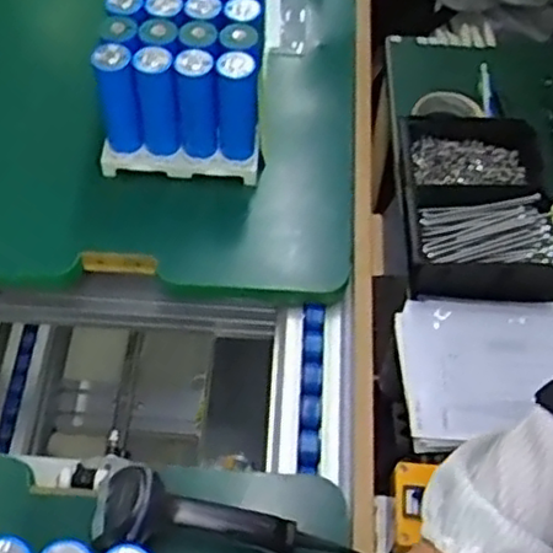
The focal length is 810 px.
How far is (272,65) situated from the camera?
1.052 m

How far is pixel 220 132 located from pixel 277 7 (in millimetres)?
276

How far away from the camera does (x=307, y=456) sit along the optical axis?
79.3 centimetres

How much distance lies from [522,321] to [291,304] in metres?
0.252

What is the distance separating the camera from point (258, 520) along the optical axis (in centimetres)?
67.4

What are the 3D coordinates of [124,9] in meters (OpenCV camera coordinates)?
(-0.163, -0.287, 0.881)

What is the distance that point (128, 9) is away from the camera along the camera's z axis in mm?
883

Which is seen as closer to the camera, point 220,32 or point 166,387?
point 220,32

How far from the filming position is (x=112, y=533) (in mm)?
648

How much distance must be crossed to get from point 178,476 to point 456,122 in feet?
1.757

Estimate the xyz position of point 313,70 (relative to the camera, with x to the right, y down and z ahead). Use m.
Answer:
(0.049, -0.268, 1.066)

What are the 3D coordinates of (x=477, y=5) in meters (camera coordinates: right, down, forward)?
(0.295, -0.397, 1.206)

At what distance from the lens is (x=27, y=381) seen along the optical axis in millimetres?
1230

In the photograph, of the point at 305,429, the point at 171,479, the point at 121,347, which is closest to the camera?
the point at 171,479

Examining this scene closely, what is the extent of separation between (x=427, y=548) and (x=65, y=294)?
614 millimetres

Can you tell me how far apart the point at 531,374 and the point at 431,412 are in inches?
4.63

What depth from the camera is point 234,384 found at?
1391 millimetres

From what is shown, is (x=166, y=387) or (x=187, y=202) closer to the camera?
(x=187, y=202)

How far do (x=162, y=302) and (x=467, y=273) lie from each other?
36.9 centimetres

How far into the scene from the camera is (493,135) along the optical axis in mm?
959

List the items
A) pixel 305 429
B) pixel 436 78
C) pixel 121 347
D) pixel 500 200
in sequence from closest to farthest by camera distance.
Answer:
pixel 305 429 → pixel 500 200 → pixel 436 78 → pixel 121 347

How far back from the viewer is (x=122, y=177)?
0.943 meters

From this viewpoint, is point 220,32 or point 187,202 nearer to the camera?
point 220,32
